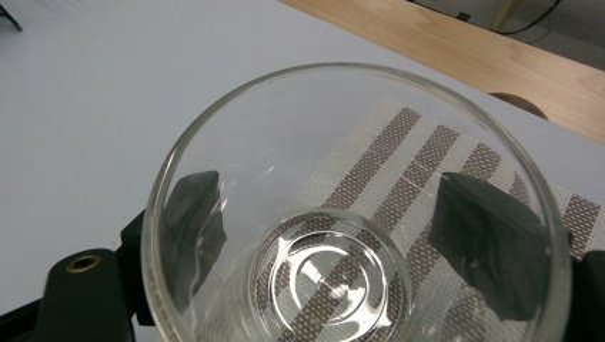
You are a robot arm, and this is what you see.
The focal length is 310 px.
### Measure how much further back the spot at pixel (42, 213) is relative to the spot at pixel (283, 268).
3.5 cm.

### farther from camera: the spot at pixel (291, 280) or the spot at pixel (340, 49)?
The spot at pixel (340, 49).

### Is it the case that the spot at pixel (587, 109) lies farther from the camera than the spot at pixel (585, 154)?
Yes.

